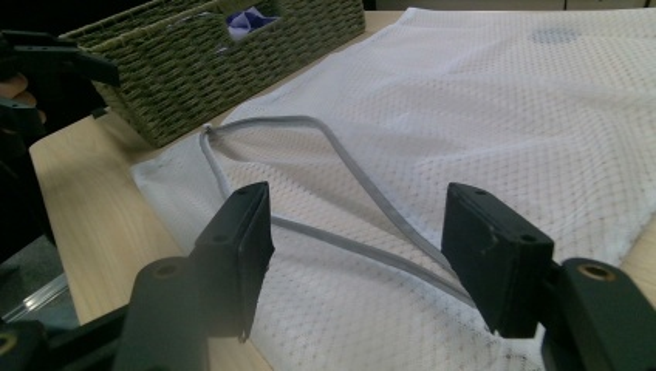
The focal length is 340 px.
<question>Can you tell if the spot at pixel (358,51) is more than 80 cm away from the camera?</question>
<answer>no</answer>
